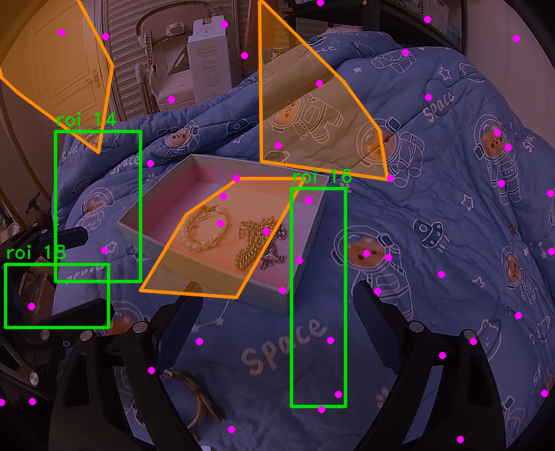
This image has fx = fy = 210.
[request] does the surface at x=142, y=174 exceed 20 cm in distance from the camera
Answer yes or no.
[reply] Yes.
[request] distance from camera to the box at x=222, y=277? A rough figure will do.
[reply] About 16 cm.
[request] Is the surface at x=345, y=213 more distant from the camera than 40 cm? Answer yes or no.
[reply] No.
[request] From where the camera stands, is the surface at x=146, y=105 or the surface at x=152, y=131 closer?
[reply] The surface at x=152, y=131.
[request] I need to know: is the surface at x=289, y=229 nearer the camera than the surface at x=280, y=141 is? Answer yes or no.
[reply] Yes.
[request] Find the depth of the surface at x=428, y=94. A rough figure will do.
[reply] About 20 cm.
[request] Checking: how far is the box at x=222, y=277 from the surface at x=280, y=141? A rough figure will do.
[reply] About 24 cm.
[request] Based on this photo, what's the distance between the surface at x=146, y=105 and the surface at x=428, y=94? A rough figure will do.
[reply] About 138 cm.
